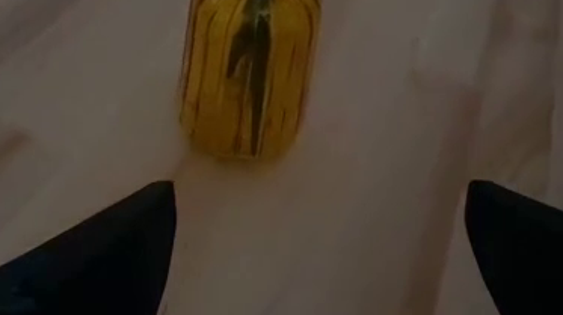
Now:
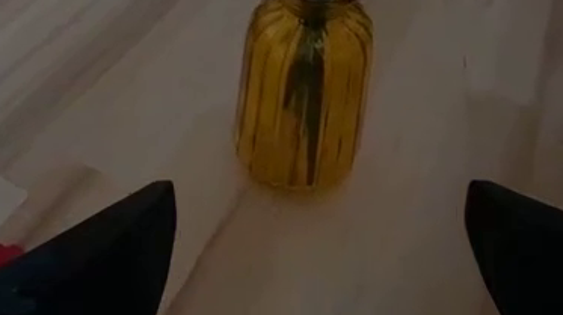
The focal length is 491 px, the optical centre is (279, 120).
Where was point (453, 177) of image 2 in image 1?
[398, 152]
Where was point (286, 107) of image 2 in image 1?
[230, 75]
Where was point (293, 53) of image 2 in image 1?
[238, 19]
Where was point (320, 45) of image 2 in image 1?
[266, 13]
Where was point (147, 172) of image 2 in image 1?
[84, 139]
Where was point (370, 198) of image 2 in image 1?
[313, 170]
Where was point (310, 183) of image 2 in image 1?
[253, 153]
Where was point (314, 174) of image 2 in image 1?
[258, 144]
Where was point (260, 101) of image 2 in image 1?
[204, 68]
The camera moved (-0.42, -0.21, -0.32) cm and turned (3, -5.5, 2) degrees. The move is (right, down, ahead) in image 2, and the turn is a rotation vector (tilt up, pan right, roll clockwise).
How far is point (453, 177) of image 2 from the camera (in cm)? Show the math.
In image 1: (398, 152)
Lens distortion: small
Without the rotation = (398, 152) rotated by (-3, 5.5, -2) degrees = (451, 174)
Disparity in y = 174 − 177 = -3 px, too small to triangulate
Depth ≈ 26.9 cm
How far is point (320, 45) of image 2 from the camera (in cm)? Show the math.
In image 1: (266, 13)
Lens distortion: small
Without the rotation = (266, 13) rotated by (-3, 5.5, -2) degrees = (310, 39)
Disparity in x = 310 − 320 = -10 px
Pixels from centre = 310 − 279 = 31 px
Depth = (focal length × move right − pixels from centre × move ahead) ÷ disparity = (491 × (-0.42) − 31 × (-0.32)) ÷ (-10) = (-206.22 − (-9.92)) ÷ (-10) = -196.3 ÷ (-10) = 19.6 cm
